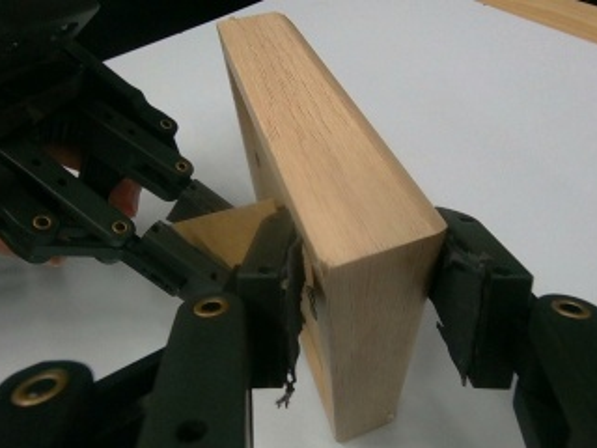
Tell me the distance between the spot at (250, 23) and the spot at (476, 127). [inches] 6.9 inches
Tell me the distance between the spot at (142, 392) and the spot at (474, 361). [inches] 2.3 inches
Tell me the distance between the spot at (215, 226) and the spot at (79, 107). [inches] 2.9 inches
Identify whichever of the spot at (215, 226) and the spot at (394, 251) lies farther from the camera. the spot at (215, 226)
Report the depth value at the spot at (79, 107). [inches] 6.7 inches
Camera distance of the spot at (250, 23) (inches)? 6.6 inches
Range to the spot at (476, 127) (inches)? 10.6 inches
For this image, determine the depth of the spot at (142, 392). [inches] 2.7 inches
